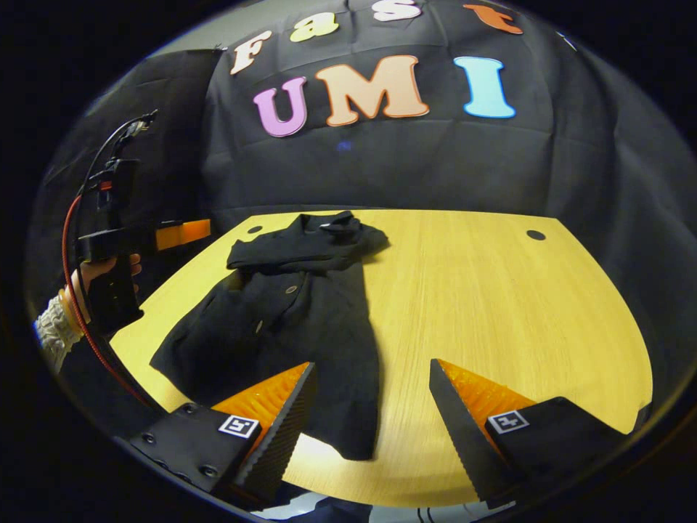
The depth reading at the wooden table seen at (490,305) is 32 cm.
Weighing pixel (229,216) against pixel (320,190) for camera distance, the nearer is pixel (320,190).
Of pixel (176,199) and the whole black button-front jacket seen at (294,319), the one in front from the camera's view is the whole black button-front jacket seen at (294,319).
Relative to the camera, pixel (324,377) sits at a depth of 26 cm.
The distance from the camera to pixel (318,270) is 44 cm.
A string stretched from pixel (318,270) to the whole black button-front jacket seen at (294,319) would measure 13 cm.
